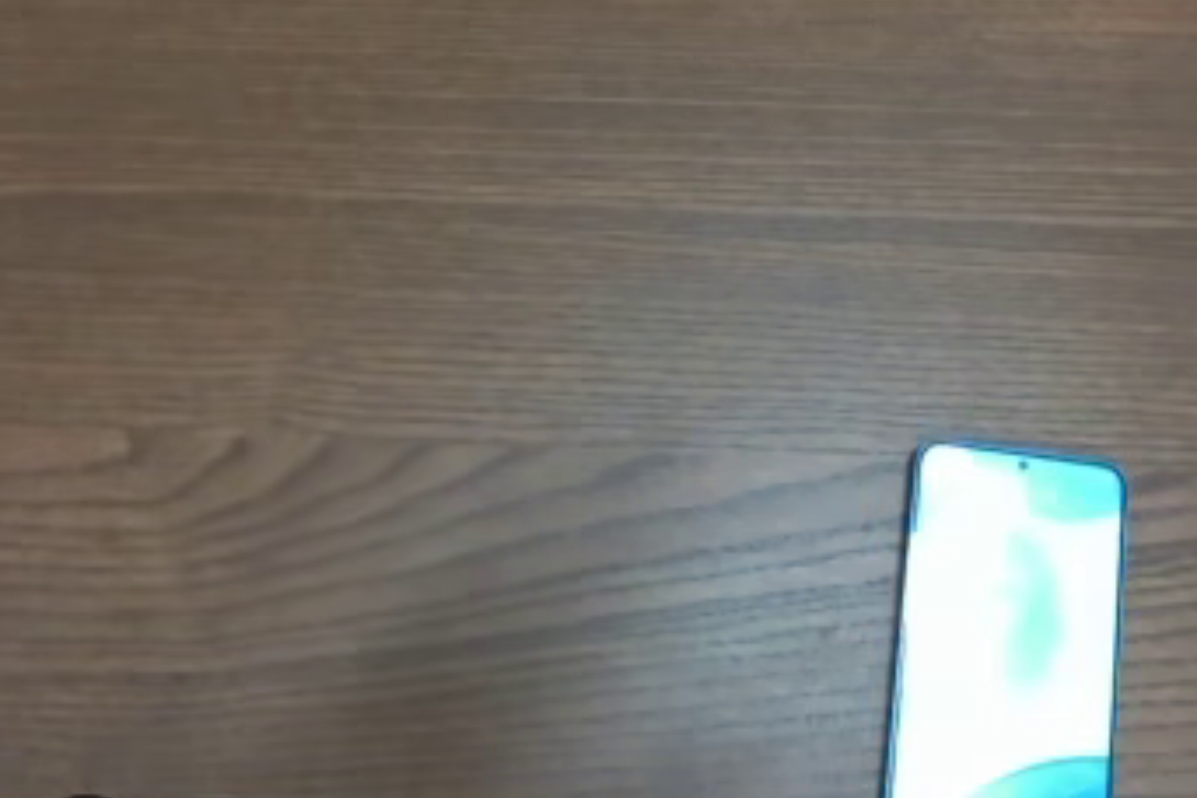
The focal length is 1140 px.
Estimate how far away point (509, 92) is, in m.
0.43
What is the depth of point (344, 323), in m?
0.40
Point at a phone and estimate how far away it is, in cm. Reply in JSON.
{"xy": [1016, 547], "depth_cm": 39.3}
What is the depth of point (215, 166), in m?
0.41
